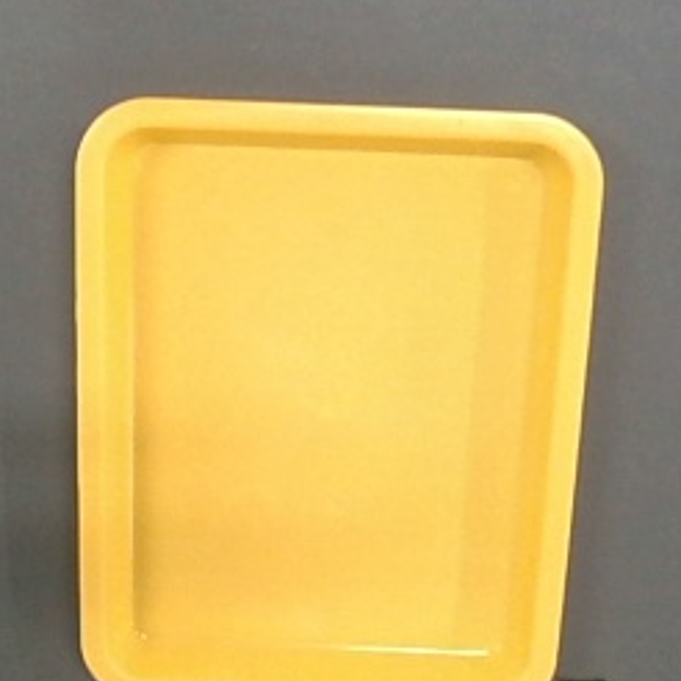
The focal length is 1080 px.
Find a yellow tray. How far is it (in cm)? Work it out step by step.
Pixel: (339, 405)
Edges: (78, 399), (581, 418)
Size in the image = √((581 - 78)² + (418 - 399)²) = 503 px
Real size ≈ 26.5 cm
Depth = focal length × real size / size in the image = 1080 × 26.5 / 503 = 56.9 cm
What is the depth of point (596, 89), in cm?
55.0
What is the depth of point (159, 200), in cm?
56.6
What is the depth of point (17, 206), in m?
0.571
